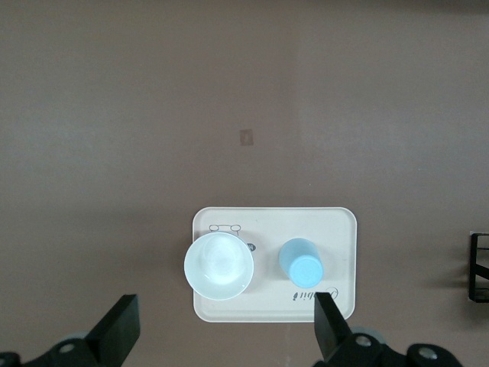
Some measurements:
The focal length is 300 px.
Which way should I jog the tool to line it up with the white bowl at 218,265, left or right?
Left
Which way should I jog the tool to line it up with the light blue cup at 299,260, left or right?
Right
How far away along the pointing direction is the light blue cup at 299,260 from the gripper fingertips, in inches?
12in
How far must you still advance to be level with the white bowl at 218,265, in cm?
37cm
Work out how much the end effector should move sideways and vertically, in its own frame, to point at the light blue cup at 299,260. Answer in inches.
4in to the right, then 3in down
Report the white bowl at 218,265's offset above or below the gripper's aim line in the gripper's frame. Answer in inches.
5in down
